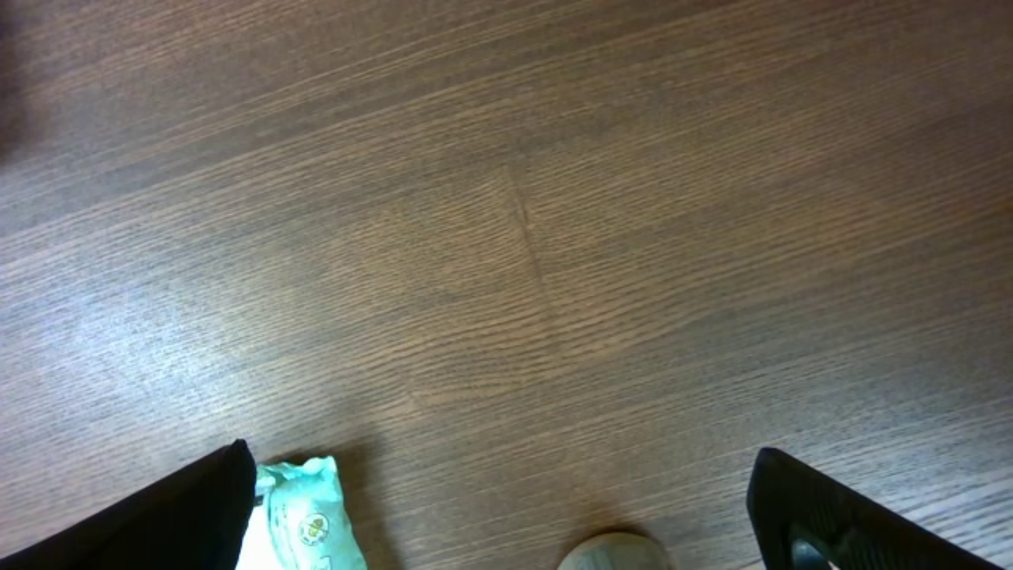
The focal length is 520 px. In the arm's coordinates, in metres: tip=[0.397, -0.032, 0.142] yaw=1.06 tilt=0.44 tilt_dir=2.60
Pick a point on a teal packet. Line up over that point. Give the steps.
Teal packet: pixel (301, 512)
Spot straight below the gripper: (498, 361)
Offset right in the image ~ -0.084 m
Offset up in the image ~ -0.059 m
Image right, in the arm's axes = (cos(yaw), sin(yaw)) = (cos(1.06), sin(1.06)) = (0.489, 0.872)
Image up, in the arm's axes = (-sin(yaw), cos(yaw)) = (-0.872, 0.489)
Move = offset right * image right + offset up * image up = -0.084 * (0.489, 0.872) + (-0.059) * (-0.872, 0.489) = (0.010, -0.102) m
Target = tip + move = (0.397, -0.032) + (0.010, -0.102) = (0.407, -0.134) m
Distance to move = sqrt(0.010**2 + (-0.102)**2) = 0.102 m
Lined up already (within 0.02 m)? 0.102 >= 0.02, so no
